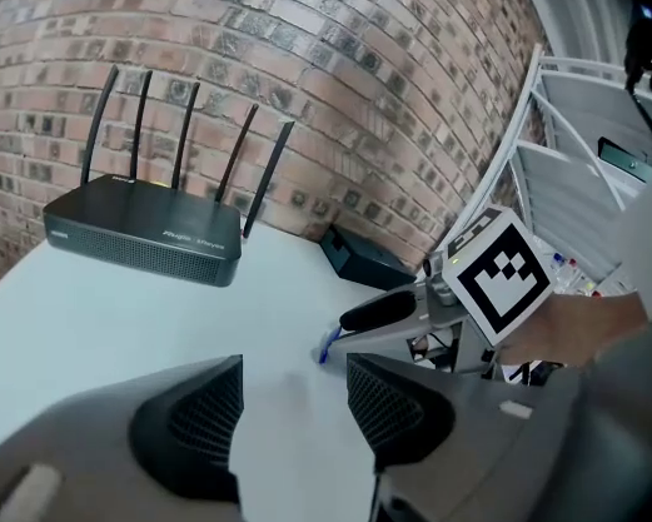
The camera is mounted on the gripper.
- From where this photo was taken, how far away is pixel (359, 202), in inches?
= 19.4
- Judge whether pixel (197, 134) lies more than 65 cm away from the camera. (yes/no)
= No.
